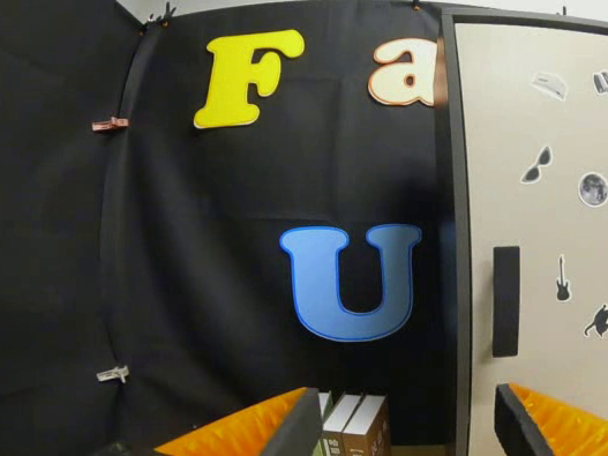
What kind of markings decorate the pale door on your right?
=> Small picture stickers, including a guitar and sunglasses
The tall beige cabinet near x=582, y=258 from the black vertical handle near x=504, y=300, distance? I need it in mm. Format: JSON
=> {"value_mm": 118}
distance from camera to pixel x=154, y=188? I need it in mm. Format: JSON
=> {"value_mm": 885}
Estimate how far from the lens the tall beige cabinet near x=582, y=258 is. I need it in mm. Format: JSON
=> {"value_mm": 344}
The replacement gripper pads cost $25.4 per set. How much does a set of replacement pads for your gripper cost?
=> $25.4
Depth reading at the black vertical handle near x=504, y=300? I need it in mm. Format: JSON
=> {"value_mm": 359}
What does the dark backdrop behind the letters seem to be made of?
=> Black fabric or a similar sheet material
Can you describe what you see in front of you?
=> A black sheet hangs across most of the view, with a yellow F, a pale letter a and a blue U on it. To the right is a light-coloured door with a dark handle and several stickers. Some book-like or box-like items stand at the bottom, between the two orange fingers of my gripper.
